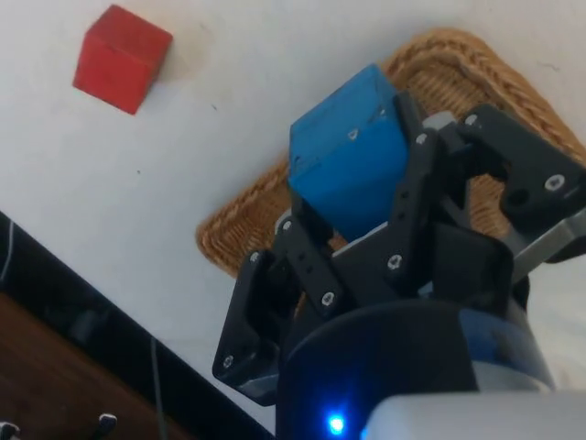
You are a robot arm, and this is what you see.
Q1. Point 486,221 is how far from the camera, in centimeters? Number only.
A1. 47

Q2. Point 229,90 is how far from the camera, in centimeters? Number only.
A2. 45

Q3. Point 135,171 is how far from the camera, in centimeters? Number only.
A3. 53

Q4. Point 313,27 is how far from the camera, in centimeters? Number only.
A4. 40

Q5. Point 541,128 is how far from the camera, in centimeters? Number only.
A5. 37

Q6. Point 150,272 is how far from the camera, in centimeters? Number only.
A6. 64

